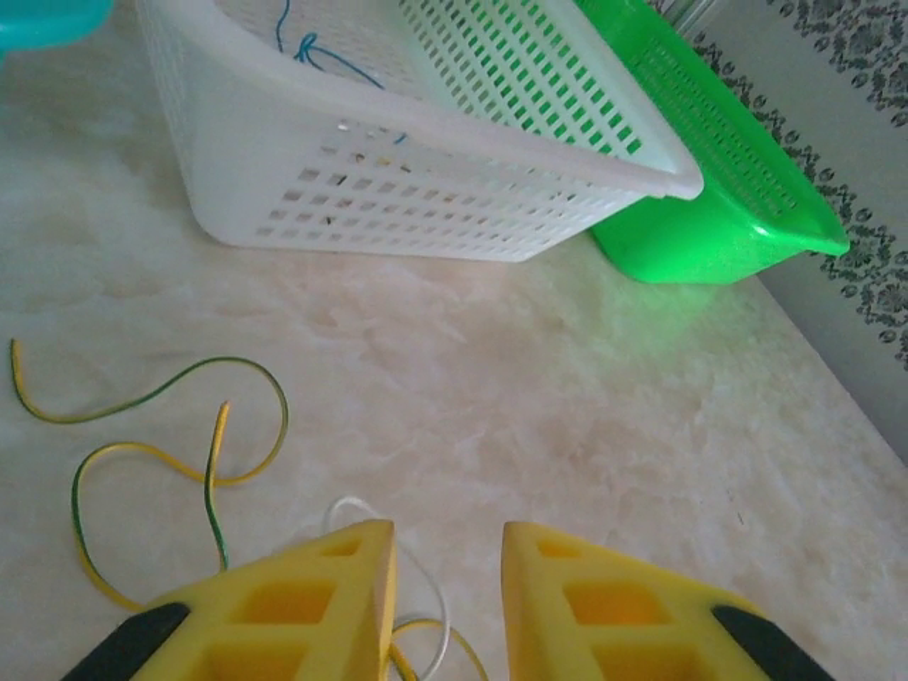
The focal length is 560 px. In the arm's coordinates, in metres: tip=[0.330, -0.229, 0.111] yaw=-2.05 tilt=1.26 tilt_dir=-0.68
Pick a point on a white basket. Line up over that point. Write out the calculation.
White basket: at (294, 155)
Spot straight below the gripper: (258, 666)
Offset right in the image ≈ -0.044 m, ignoring height (the point only appears right of the landing spot because of the viewpoint)
Offset up in the image ≈ 0.121 m
Image right, in the arm's axes = (cos(yaw), sin(yaw)) = (cos(-2.05), sin(-2.05)) = (-0.461, -0.887)
Image up, in the arm's axes = (-sin(yaw), cos(yaw)) = (0.887, -0.461)
Move = offset right · image right + offset up · image up = -0.044 · (-0.461, -0.887) + 0.121 · (0.887, -0.461) = (0.128, -0.017) m
Goal = tip + move = (0.330, -0.229) + (0.128, -0.017) = (0.458, -0.246) m
Distance to move = √(0.128² + (-0.017)²) = 0.129 m
Lined up before moving (within 0.02 m)? 0.129 ≥ 0.02, so no
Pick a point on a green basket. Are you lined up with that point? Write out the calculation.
Green basket: at (745, 220)
Spot straight below the gripper: (258, 666)
Offset right in the image ≈ 0.202 m
Offset up in the image ≈ 0.242 m
Image right, in the arm's axes = (cos(yaw), sin(yaw)) = (cos(-2.05), sin(-2.05)) = (-0.461, -0.887)
Image up, in the arm's axes = (-sin(yaw), cos(yaw)) = (0.887, -0.461)
Move = offset right · image right + offset up · image up = 0.202 · (-0.461, -0.887) + 0.242 · (0.887, -0.461) = (0.122, -0.291) m
Goal = tip + move = (0.330, -0.229) + (0.122, -0.291) = (0.452, -0.520) m
Distance to move = √(0.122² + (-0.291)²) = 0.316 m
Lined up (within 0.02 m)? 0.316 ≥ 0.02, so no
